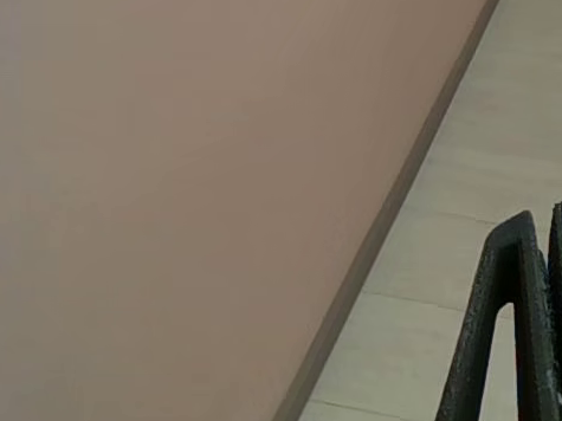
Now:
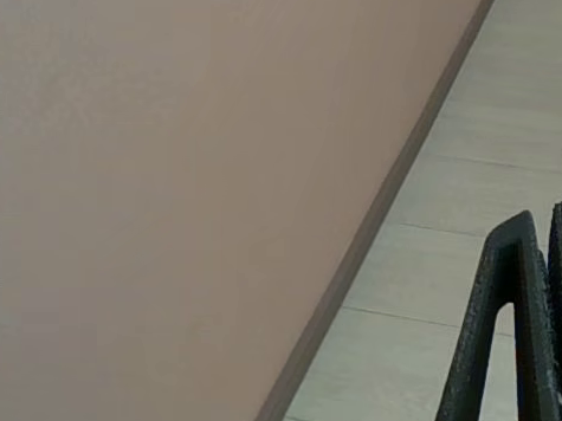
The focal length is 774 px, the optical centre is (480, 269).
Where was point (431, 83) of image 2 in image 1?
[416, 128]
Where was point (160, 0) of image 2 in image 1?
[38, 110]
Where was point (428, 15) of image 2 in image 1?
[412, 56]
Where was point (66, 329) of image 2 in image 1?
out of view
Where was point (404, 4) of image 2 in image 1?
[382, 49]
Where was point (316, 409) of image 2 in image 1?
out of view
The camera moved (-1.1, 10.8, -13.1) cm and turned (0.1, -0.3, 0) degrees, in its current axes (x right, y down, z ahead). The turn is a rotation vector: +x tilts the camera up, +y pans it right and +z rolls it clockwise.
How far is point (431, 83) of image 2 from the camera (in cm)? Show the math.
Same point in image 1: (416, 128)
Lens distortion: small
Corrected for the turn = (416, 128) rotated by (-0.1, 0.3, 0) degrees = (420, 129)
Parallax in y = 129 - 83 = 46 px
Pixels from centre = 129 - 269 = -140 px
Depth = (focal length · move down - pixels from centre · move ahead) / parallax = (774 · 10.8 - (-140) · (-13.1)) / 46 = (8359.2 - 1834) / 46 = 6525.2 / 46 = 141.9 cm
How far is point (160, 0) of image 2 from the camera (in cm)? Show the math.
Same point in image 1: (38, 110)
Lens distortion: small
Corrected for the turn = (38, 110) rotated by (-0.1, 0.3, 0) degrees = (44, 112)
Parallax in x = 44 - 160 = -116 px
Pixels from centre = 44 - 480 = -436 px
Depth = (focal length · move right - pixels from centre · move ahead) / parallax = (774 · (-1.1) - (-436) · (-13.1)) / (-116) = (-851.4 - 5711.6) / (-116) = -6563 / (-116) = 56.6 cm
